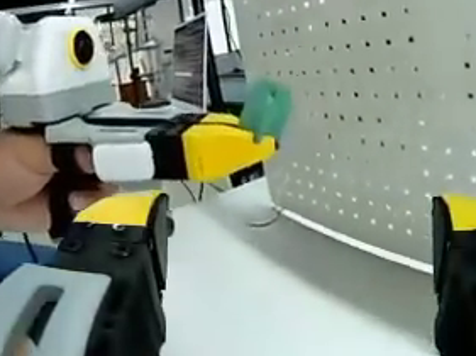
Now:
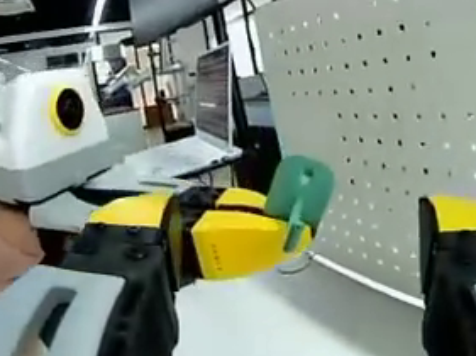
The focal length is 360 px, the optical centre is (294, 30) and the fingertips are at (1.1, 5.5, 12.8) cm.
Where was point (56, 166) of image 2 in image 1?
[69, 95]
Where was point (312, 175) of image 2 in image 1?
[275, 96]
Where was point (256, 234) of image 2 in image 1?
[233, 141]
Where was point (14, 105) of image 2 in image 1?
[38, 42]
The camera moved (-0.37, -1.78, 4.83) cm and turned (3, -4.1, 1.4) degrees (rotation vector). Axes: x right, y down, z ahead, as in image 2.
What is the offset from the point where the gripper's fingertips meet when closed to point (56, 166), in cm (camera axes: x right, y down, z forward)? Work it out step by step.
Match in image 1: (69, 95)
Lens distortion: too large to triangulate
Estimated depth ≈ 14.3 cm
Right of the camera ≈ -12.1 cm
Down from the camera ≈ 6.9 cm
From the fingertips = (right, down, depth) − fingertips = (-12.1, 6.9, 14.3) − (1.1, 5.5, 12.8) = (-13.2, 1.4, 1.5) cm
Between the fingers? no
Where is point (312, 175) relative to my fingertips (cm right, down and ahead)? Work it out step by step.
Match in image 1: (275, 96)
Lens distortion: too large to triangulate
Estimated depth ≈ 16.6 cm
Right of the camera ≈ 0.9 cm
Down from the camera ≈ 7.1 cm
From the fingertips = (right, down, depth) − fingertips = (0.9, 7.1, 16.6) − (1.1, 5.5, 12.8) = (-0.2, 1.6, 3.8) cm
Between the fingers? no
